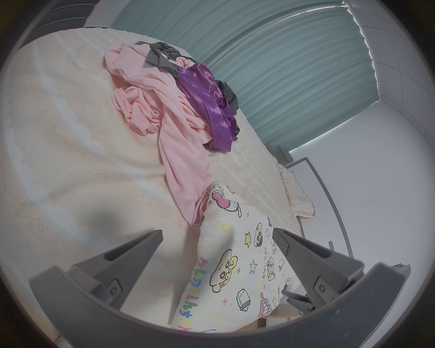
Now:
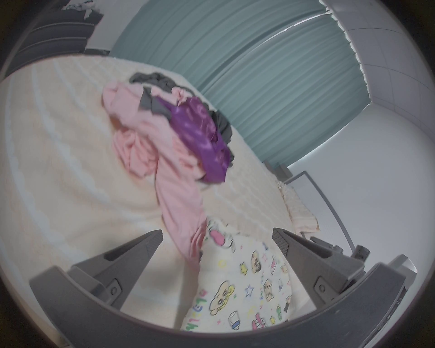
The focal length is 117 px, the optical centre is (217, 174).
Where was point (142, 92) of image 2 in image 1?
[148, 50]
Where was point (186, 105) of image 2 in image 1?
[193, 70]
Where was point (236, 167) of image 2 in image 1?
[240, 142]
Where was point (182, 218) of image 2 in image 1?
[187, 179]
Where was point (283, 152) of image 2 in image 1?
[285, 136]
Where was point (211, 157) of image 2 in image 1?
[219, 120]
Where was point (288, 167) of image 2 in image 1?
[289, 152]
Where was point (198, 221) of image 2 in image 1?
[203, 186]
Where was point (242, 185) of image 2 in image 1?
[246, 160]
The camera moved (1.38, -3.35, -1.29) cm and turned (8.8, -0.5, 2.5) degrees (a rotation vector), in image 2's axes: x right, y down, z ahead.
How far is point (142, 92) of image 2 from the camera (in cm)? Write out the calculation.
Match in image 1: (148, 50)
Lens distortion: too large to triangulate
Depth by eye ≈ 16.0 cm
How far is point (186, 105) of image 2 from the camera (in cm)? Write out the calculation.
Match in image 1: (193, 70)
Lens distortion: too large to triangulate
Depth by eye ≈ 26.4 cm
